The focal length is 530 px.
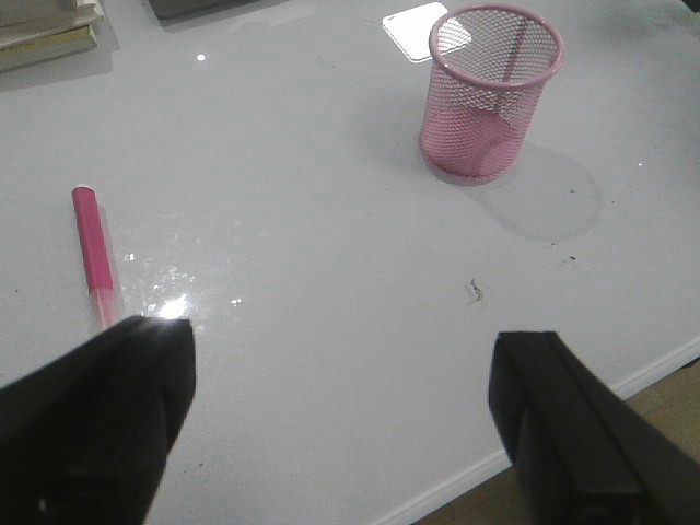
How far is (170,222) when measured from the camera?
404 millimetres

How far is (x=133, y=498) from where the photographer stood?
7.8 centimetres

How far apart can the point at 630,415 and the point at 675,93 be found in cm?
49.3

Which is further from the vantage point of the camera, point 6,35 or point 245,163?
point 6,35

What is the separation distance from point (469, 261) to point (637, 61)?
0.933 ft

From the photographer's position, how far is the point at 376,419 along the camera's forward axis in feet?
1.057

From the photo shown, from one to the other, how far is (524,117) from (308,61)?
0.731 ft

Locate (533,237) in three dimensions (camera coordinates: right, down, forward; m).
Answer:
(0.134, 0.000, 0.395)

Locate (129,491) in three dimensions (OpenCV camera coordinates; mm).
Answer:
(-31, 36, 77)

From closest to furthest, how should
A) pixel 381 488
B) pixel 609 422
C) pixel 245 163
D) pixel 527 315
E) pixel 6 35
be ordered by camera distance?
pixel 609 422 → pixel 381 488 → pixel 527 315 → pixel 245 163 → pixel 6 35

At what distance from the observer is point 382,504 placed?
297mm

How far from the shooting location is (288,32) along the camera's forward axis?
532 mm

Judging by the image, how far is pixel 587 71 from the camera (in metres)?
0.498

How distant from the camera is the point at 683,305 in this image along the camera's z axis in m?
0.364

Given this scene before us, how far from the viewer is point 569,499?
0.237ft

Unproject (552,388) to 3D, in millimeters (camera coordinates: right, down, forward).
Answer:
(33, 25, 89)

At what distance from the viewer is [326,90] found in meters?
0.486

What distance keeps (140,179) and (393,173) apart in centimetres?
20.1

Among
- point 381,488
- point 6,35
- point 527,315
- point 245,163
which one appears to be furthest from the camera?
point 6,35

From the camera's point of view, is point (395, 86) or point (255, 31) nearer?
point (395, 86)

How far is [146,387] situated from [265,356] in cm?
26.4

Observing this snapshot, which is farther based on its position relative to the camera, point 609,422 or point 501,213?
point 501,213
